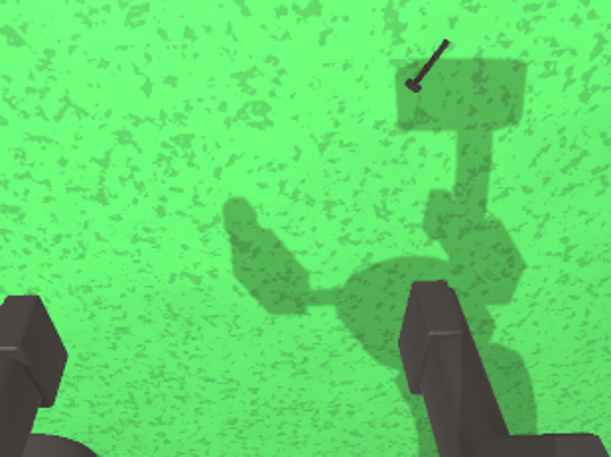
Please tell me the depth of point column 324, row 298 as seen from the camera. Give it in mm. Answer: Its depth is about 317 mm.
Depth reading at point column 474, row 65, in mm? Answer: 218 mm from the camera.
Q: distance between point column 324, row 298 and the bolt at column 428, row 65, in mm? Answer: Around 156 mm, point to point.
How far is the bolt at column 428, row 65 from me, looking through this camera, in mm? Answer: Close to 211 mm.
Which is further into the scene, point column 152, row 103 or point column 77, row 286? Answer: That's point column 77, row 286.
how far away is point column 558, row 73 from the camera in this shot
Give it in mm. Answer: Depth: 226 mm.
